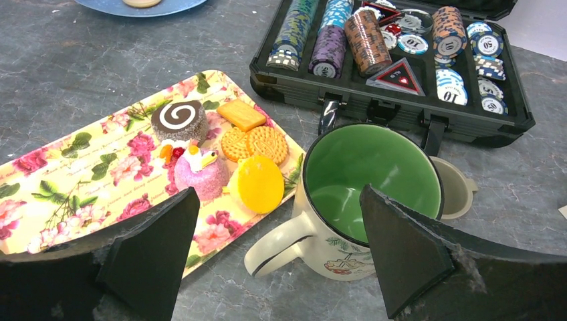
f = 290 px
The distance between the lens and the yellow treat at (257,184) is 27.4cm.
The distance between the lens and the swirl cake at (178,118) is 31.1cm.
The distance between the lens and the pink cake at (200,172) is 28.4cm.
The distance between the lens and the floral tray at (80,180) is 30.5cm.
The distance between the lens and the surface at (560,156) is 36.4cm.
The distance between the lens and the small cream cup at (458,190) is 27.7cm.
